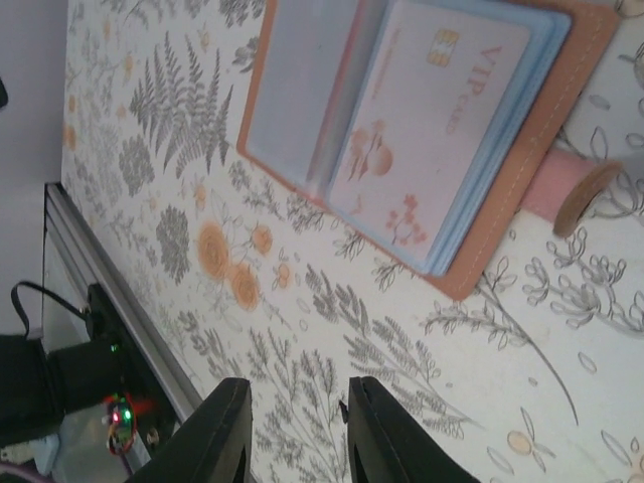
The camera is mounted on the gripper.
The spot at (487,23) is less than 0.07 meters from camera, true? no
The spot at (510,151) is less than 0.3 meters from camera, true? yes
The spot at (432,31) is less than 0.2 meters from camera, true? yes
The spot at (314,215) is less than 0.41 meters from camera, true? yes
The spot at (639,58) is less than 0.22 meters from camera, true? yes
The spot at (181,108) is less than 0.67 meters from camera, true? yes
